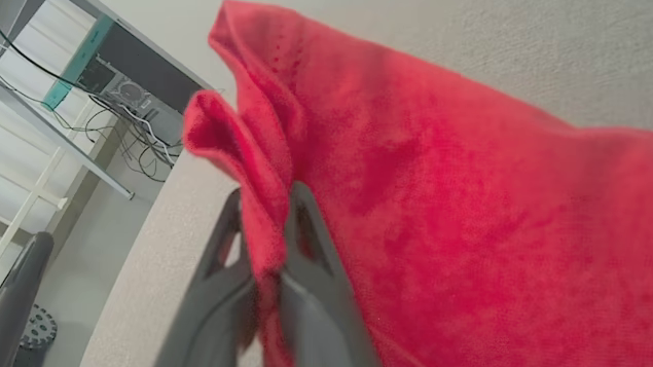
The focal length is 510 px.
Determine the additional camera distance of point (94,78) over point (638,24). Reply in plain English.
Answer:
Depth difference is 123.5 cm.
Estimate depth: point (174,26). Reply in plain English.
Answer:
Roughly 99.6 cm.
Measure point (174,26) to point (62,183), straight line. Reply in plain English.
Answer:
152.5 cm
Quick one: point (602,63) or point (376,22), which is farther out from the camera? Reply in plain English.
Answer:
Point (376,22) lies farther out.
